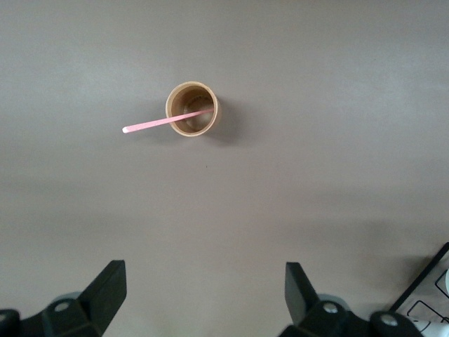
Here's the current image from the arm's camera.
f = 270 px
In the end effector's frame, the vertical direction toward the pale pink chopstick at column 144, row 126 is up.
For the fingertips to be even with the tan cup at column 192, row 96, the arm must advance 340 mm.
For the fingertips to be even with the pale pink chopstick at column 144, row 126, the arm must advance 221 mm.
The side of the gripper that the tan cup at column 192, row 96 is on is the left.
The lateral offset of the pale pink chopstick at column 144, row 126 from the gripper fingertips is 100 mm to the left.
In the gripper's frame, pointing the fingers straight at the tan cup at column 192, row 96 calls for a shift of 46 mm to the left and 152 mm up.
